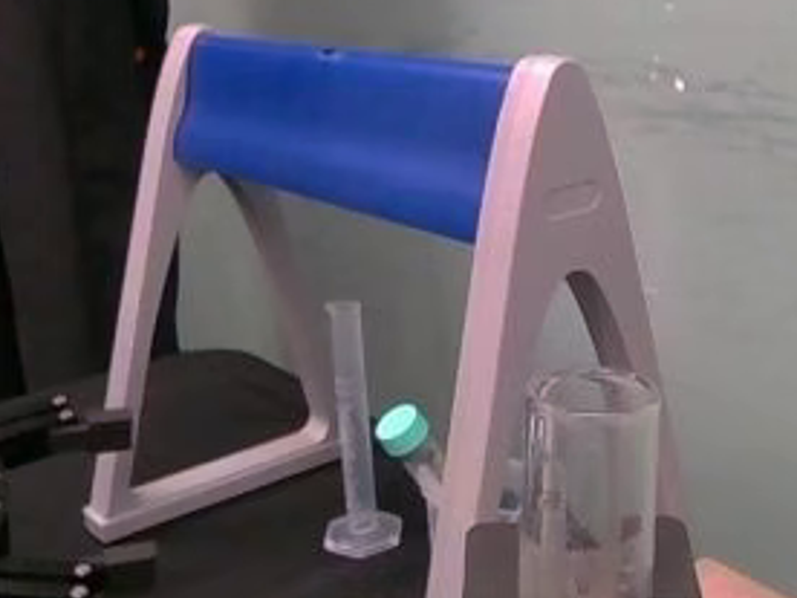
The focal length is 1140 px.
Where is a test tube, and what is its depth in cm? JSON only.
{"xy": [365, 530], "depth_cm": 60.8}
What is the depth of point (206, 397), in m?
0.805
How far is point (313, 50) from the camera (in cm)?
53.1
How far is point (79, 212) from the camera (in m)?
0.953
